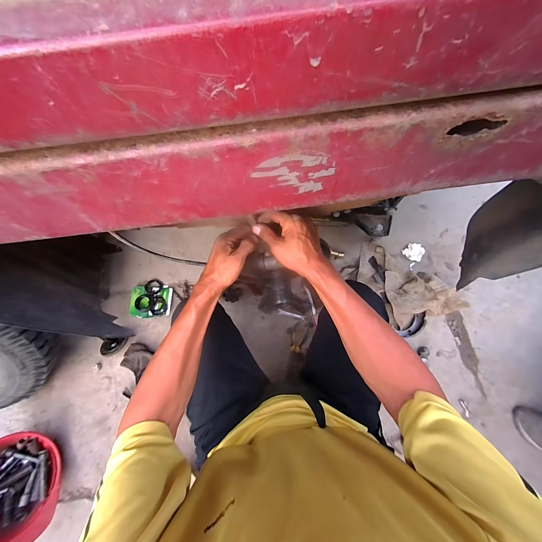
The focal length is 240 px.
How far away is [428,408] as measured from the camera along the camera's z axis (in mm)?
302

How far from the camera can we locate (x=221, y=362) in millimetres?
582

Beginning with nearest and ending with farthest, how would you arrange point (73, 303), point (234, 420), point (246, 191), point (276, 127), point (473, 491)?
point (276, 127)
point (246, 191)
point (473, 491)
point (73, 303)
point (234, 420)

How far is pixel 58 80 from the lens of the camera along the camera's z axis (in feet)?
0.23

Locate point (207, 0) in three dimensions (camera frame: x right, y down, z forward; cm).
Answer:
(-1.7, -7.2, 6.3)

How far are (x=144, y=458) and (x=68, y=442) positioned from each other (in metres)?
0.83

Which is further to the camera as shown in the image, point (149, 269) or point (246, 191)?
point (149, 269)

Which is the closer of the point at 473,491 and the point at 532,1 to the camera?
the point at 532,1

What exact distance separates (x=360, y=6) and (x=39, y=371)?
103.7 centimetres

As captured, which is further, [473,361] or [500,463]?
[473,361]

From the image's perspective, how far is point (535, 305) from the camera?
3.022 feet

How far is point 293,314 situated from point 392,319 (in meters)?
0.36

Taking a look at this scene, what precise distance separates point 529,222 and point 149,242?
1.05 m

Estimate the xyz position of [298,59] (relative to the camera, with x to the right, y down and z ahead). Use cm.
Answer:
(0.8, -6.4, 7.2)

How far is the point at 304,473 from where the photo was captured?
11.71 inches

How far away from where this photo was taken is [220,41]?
66 millimetres

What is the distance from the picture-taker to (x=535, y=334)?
0.90 meters

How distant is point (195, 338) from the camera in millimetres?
400

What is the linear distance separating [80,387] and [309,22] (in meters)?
1.16

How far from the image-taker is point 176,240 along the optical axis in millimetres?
951

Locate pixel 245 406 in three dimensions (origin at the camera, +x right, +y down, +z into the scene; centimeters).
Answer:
(-6.0, 31.4, 55.0)

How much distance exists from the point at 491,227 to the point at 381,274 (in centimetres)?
49.9

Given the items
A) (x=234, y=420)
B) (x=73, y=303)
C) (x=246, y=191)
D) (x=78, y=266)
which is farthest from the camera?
(x=234, y=420)
